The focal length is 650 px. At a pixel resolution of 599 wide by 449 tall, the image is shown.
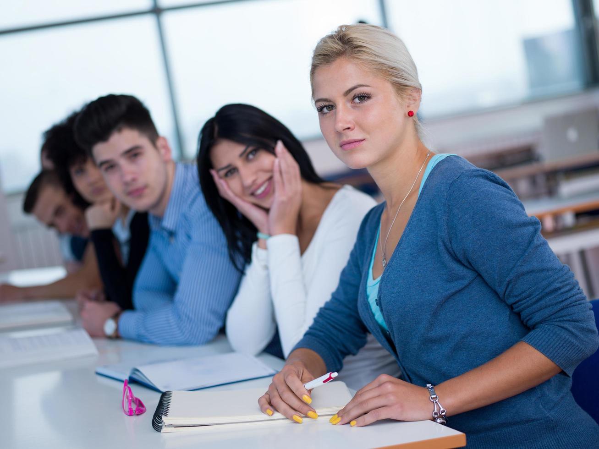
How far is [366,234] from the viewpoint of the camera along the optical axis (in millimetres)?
1458

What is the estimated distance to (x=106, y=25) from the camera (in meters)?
6.23

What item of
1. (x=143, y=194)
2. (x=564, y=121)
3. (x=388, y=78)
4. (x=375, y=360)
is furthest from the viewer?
(x=564, y=121)

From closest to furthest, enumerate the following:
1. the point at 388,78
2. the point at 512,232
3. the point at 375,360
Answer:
the point at 512,232 → the point at 388,78 → the point at 375,360

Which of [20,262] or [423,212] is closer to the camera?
[423,212]

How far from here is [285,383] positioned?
3.76ft

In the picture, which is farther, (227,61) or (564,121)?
(227,61)

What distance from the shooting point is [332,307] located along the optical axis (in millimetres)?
1495

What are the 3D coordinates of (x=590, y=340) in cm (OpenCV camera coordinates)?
(48, 19, 107)

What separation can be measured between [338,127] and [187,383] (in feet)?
2.01

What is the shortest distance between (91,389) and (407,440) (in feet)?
2.77

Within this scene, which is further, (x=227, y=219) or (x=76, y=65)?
(x=76, y=65)

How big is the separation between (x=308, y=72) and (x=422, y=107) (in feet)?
19.0

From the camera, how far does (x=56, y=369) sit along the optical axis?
1.70m

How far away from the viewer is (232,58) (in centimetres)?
650

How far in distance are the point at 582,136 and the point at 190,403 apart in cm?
418

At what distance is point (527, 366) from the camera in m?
1.06

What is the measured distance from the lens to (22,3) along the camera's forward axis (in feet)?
20.0

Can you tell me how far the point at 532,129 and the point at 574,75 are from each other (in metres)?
0.90

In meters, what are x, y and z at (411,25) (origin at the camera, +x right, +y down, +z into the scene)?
(1.18, -2.09, 6.79)

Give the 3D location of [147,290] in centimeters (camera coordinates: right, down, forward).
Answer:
(-55, 24, 236)

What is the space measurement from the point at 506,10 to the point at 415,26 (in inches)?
40.3

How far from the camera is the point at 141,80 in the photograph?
20.9 ft
